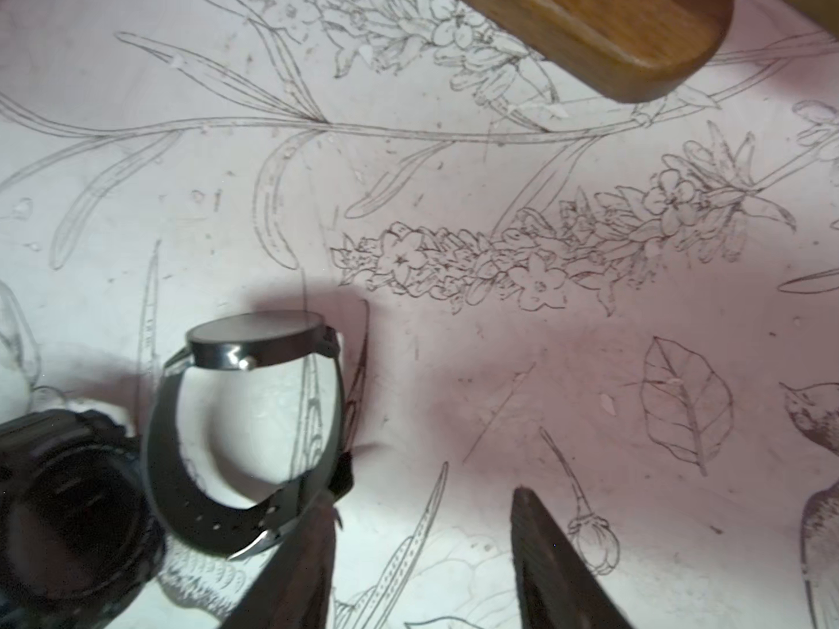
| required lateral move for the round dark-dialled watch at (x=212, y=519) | left |
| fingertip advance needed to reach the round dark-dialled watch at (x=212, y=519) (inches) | 0.8 |
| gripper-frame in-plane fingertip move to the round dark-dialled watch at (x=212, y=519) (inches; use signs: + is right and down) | (-2.8, 1.2) |
